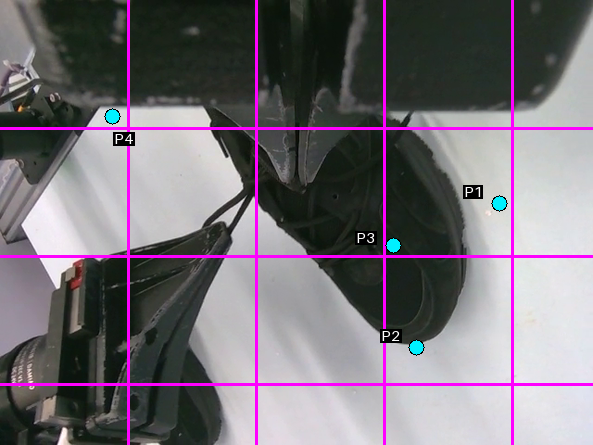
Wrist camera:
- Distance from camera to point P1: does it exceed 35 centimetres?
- Nope
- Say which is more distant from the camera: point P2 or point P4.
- Point P4
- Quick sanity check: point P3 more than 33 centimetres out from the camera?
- Nope
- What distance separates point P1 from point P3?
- 8.8 centimetres
